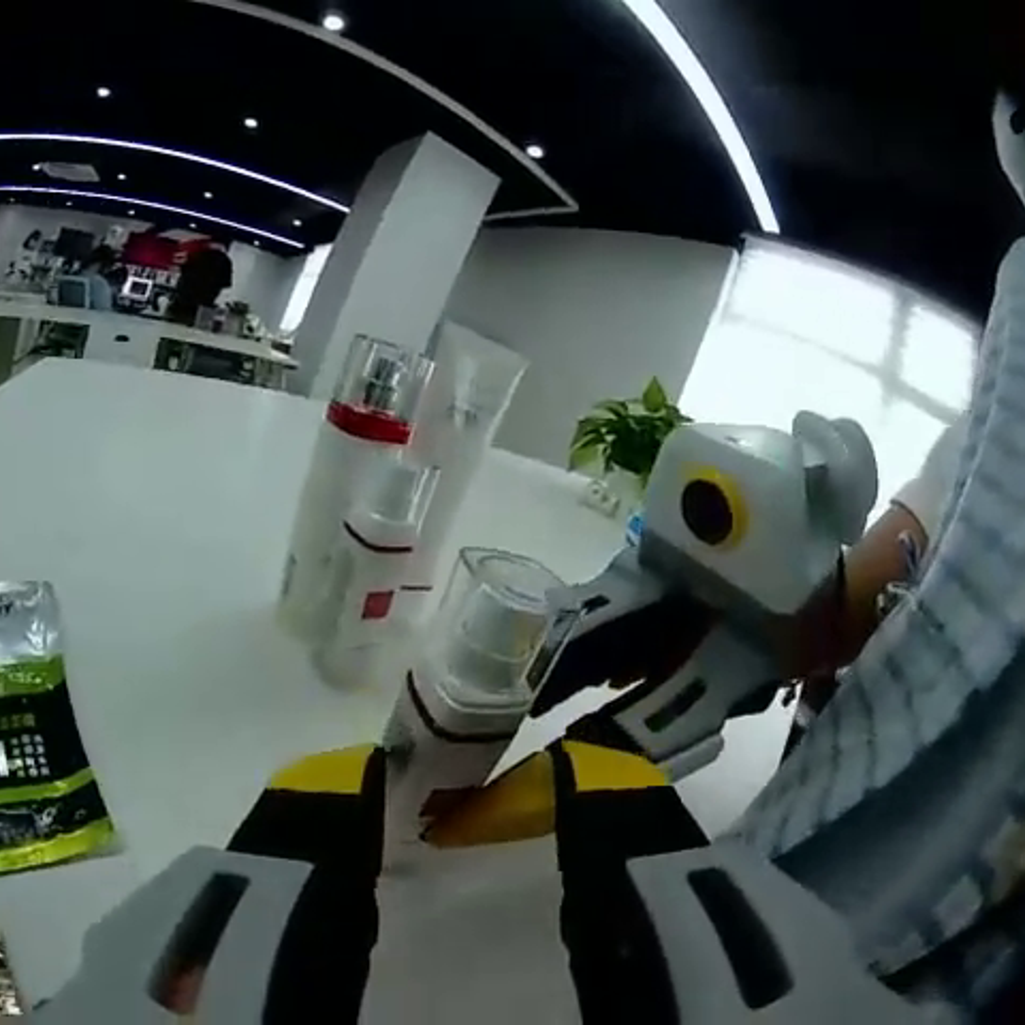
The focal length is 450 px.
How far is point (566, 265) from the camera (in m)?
2.83
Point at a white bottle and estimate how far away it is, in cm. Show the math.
Pixel: (379, 539)
Endpoints: (331, 562), (404, 580)
Apparent span = √((404 − 331)² + (580 − 562)²) = 75 px
Actual span ≈ 3.5 cm
Depth = focal length × actual span / apparent span = 450 × 3.5 / 75 = 21.0 cm
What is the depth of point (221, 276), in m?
2.56
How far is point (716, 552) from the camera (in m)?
0.14
